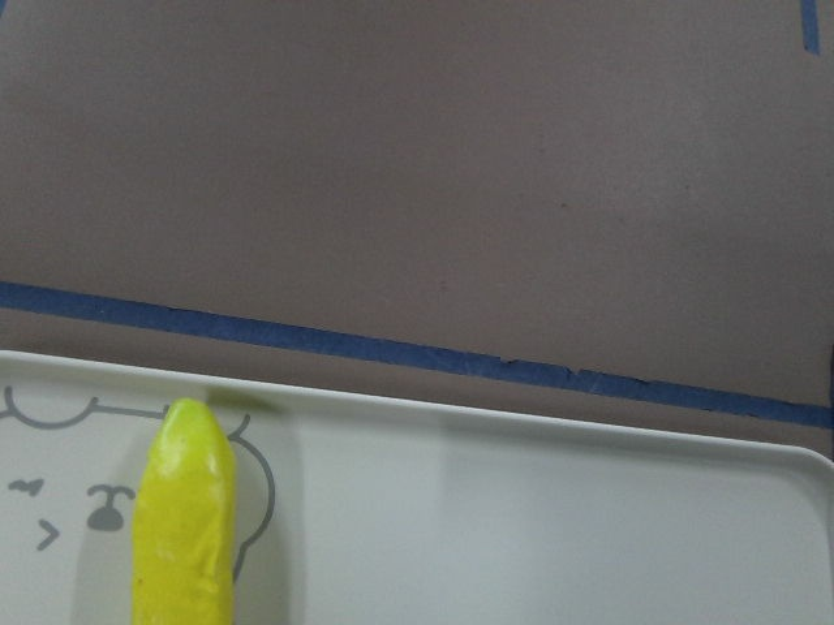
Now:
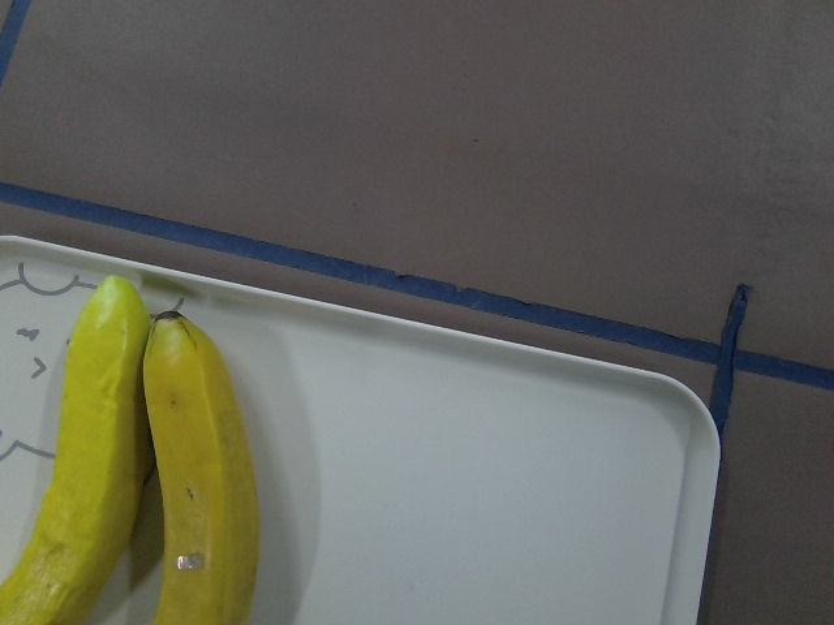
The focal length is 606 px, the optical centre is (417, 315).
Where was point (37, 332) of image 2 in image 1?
[40, 483]
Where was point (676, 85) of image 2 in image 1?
[743, 145]
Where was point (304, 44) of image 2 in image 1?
[360, 99]
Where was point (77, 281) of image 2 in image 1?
[96, 406]
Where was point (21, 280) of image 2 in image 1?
[10, 411]
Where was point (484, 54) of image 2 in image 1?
[557, 112]
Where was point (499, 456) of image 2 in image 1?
[649, 563]
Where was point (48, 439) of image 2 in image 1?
out of view
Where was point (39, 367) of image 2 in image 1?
[49, 534]
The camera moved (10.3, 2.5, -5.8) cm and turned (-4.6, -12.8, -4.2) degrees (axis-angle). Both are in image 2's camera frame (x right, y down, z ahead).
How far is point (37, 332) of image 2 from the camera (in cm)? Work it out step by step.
Match in image 1: (40, 483)
Lens distortion: small
With the camera's turn undone = (40, 483) rotated by (4.6, 12.8, 4.2) degrees = (204, 397)
Parallax in x = 204 - 37 = 167 px
Pixels from centre = 204 - 417 = -213 px
Depth = (focal length · move right - pixels from centre · move ahead) / parallax = (606 · 10.3 - (-213) · (-5.8)) / 167 = (6241.8 - 1235.4) / 167 = 5006.4 / 167 = 30.0 cm
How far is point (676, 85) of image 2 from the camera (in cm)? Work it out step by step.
Match in image 1: (743, 145)
Lens distortion: small
With the camera's turn undone = (743, 145) rotated by (4.6, 12.8, 4.2) degrees = (976, 91)
Parallax in x = 976 - 676 = 300 px
Pixels from centre = 976 - 417 = 559 px
Depth = (focal length · move right - pixels from centre · move ahead) / parallax = (606 · 10.3 - 559 · (-5.8)) / 300 = (6241.8 - (-3242.2)) / 300 = 9484 / 300 = 31.6 cm
